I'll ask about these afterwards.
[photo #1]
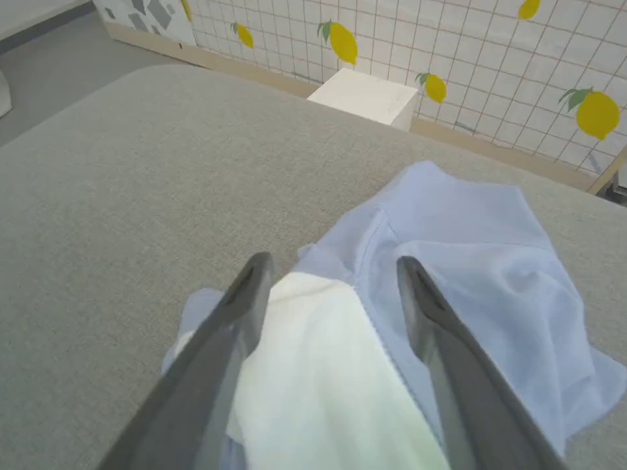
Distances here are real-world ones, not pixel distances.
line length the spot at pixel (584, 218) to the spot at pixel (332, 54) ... 78.6 centimetres.
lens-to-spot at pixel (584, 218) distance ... 26.9 centimetres.
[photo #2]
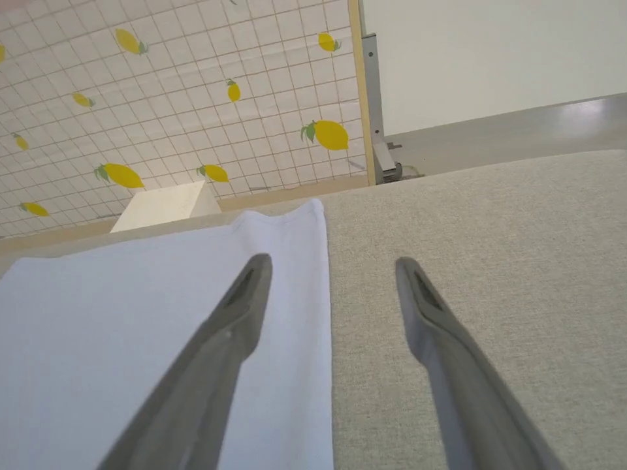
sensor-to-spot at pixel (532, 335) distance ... 20.9 centimetres.
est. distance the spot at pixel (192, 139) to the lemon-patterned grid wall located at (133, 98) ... 16.2 centimetres.
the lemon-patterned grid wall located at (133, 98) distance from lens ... 77.0 centimetres.
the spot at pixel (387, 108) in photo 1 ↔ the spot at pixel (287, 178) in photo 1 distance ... 56.4 centimetres.
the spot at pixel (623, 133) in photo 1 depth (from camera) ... 62.1 centimetres.
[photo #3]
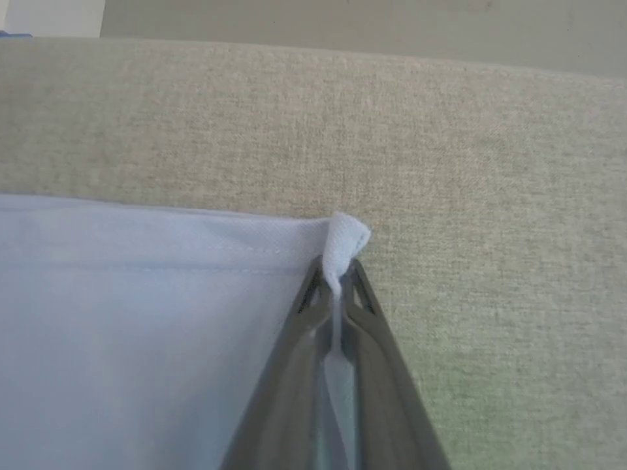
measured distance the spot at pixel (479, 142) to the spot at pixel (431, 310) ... 6.3 centimetres.
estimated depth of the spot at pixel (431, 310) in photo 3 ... 10.6 centimetres.
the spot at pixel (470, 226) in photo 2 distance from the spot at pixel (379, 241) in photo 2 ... 8.6 centimetres.
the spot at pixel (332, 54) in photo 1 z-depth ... 86.5 centimetres.
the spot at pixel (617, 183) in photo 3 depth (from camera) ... 11.6 centimetres.
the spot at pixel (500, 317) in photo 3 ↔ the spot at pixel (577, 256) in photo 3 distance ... 3.5 centimetres.
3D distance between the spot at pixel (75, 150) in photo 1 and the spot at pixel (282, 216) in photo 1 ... 25.6 centimetres.
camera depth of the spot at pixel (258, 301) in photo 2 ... 9.2 centimetres.
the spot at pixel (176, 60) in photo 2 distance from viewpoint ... 71.5 centimetres.
